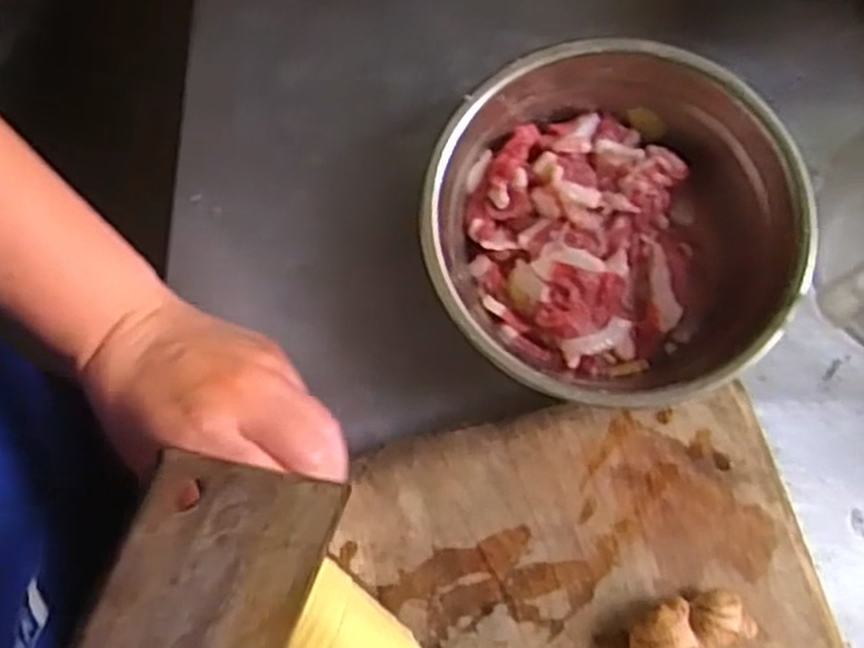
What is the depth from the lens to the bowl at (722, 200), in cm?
45.5
